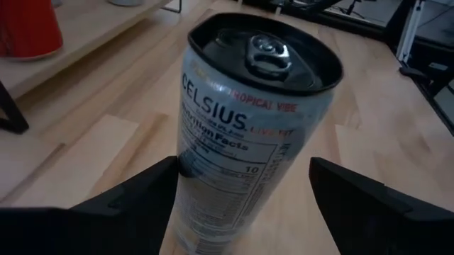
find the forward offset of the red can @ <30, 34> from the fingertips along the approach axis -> About 13cm
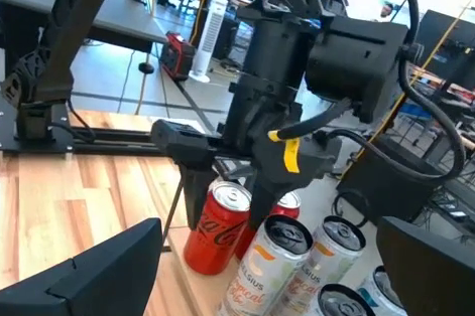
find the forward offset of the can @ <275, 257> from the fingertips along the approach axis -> About 17cm
